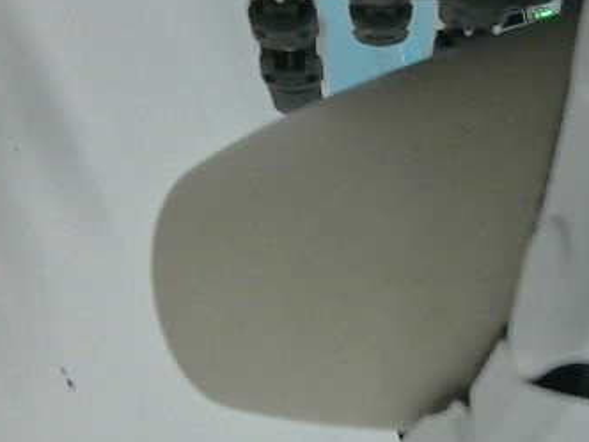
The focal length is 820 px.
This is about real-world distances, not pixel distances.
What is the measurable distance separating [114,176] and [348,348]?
259 millimetres

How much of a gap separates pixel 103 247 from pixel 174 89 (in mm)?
113

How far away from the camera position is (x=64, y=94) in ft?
1.154

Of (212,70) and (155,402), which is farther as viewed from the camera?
(212,70)

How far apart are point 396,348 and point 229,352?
3.2 centimetres

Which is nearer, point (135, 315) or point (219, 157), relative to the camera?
point (219, 157)

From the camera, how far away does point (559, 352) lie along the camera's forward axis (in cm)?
9.9

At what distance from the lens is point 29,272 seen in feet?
1.035

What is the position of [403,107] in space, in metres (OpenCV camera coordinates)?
(0.018, -0.019, 0.133)

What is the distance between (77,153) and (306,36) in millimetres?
198

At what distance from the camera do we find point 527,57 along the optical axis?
0.124m

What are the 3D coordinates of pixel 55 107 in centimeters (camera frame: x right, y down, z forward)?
(-9.7, -4.6, 34.5)

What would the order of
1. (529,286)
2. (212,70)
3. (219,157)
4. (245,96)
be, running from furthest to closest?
(245,96) > (212,70) > (219,157) > (529,286)

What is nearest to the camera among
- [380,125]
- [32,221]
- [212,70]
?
[380,125]

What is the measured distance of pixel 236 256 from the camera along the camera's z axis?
144 millimetres

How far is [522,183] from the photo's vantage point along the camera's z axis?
0.120 metres

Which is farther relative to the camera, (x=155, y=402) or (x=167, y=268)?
(x=155, y=402)

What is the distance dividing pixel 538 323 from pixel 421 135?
0.040m

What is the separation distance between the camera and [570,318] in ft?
0.319

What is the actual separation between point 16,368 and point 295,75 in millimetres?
170

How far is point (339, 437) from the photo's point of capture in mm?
569

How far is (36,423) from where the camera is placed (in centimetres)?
30.6

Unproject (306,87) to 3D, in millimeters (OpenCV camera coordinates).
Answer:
(3, -32, 200)
